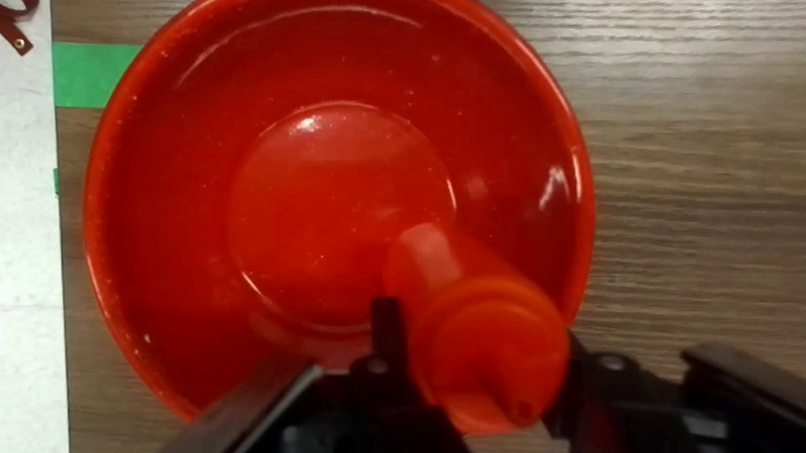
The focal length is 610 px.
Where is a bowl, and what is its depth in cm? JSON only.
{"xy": [338, 111], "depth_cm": 23.6}
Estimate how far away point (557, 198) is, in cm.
19.0
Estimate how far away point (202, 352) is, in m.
0.218
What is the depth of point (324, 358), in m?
0.236
